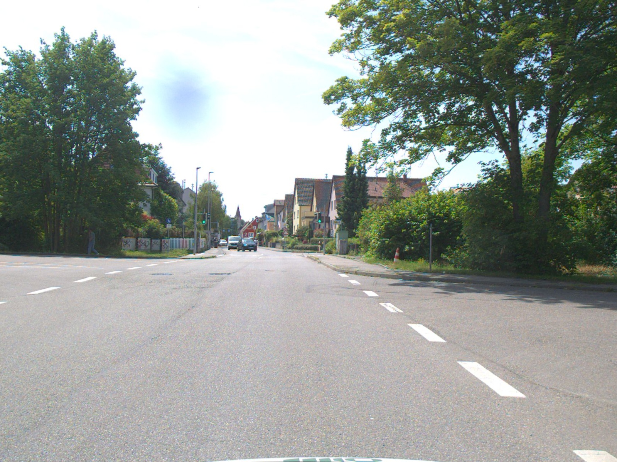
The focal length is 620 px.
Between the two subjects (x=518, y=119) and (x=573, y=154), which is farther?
(x=573, y=154)

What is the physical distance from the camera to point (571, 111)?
75.6ft

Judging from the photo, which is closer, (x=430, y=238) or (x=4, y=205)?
(x=430, y=238)

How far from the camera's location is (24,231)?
1829 inches

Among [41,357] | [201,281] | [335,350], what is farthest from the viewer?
[201,281]

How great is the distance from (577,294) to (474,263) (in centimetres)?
624

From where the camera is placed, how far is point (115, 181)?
43.1m

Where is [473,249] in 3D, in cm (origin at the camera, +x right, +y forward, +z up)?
(632, 2401, -66)

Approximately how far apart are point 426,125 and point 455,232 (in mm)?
6080

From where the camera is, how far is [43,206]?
133 feet

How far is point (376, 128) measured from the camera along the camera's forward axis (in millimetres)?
23301

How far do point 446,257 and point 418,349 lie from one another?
19161mm

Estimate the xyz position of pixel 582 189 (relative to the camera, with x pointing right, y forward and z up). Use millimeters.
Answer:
(12779, 29208, 1821)

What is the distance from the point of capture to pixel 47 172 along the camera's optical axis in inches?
1511

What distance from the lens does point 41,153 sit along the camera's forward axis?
3878 cm

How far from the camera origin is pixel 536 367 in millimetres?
7392

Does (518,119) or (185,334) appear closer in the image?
(185,334)

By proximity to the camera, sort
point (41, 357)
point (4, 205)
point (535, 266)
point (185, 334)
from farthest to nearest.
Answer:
point (4, 205)
point (535, 266)
point (185, 334)
point (41, 357)

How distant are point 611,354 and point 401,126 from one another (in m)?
16.1

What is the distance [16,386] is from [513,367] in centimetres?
539

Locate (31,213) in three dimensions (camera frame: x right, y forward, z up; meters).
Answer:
(-17.37, 38.79, 1.07)

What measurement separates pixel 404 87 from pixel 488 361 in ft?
45.9

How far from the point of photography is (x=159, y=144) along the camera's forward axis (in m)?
43.6
